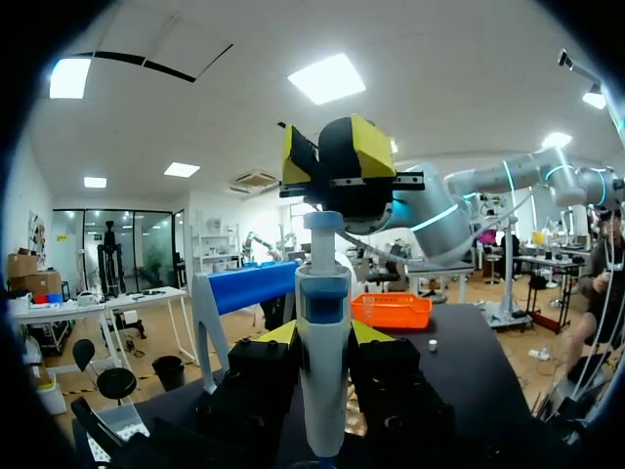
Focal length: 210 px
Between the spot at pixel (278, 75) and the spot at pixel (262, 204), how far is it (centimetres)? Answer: 490.5
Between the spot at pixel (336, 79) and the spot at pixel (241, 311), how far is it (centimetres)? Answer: 364.5
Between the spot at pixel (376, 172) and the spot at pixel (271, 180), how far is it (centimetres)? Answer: 460.9
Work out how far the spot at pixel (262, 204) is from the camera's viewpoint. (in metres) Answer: 6.123
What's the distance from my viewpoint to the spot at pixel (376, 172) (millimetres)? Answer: 144
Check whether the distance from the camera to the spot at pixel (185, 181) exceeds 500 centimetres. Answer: no
